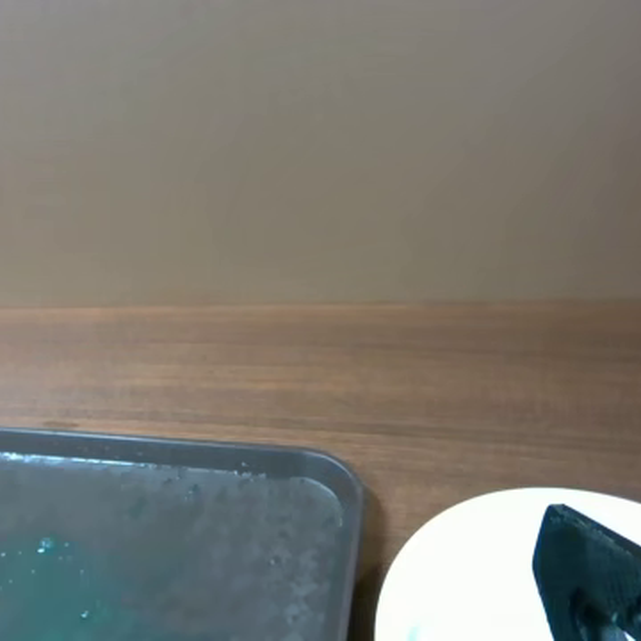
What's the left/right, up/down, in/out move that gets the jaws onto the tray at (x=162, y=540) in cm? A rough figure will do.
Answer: 6 left, 19 down and 19 forward
